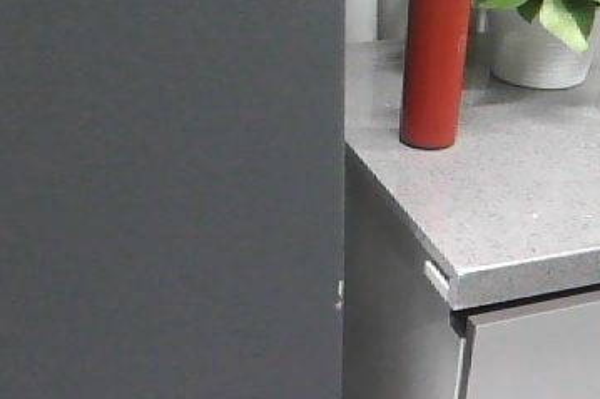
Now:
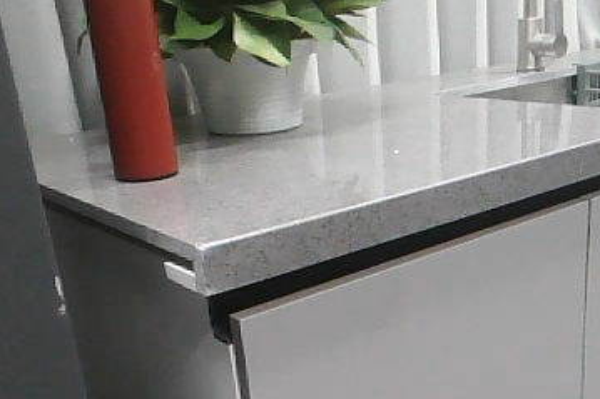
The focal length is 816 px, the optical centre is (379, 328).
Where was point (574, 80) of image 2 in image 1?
out of view
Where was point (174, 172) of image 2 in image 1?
[451, 144]
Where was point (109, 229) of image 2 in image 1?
[385, 202]
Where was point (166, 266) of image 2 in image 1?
[425, 264]
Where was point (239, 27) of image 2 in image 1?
[549, 1]
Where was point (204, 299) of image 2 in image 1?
[451, 309]
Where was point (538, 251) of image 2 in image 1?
out of view
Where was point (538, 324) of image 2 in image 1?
out of view
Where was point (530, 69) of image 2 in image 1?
out of view
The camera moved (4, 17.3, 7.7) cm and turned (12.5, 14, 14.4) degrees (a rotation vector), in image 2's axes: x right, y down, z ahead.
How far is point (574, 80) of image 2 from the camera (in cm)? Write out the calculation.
Same point in image 1: out of view, so can't triangulate
Estimated depth ≈ 156.1 cm
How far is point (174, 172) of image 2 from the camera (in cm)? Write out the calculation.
Same point in image 1: (451, 144)
Lens distortion: small
With the camera's turn undone = (451, 144) rotated by (-12.5, -14, -14.4) degrees = (227, 336)
Parallax in y = 336 - 172 = 164 px
Pixels from centre = 336 - 328 = 8 px
Depth = (focal length · move down - pixels from centre · move ahead) / parallax = (816 · 17.3 - 8 · 7.7) / 164 = (14116.8 - 61.6) / 164 = 14055.2 / 164 = 85.7 cm
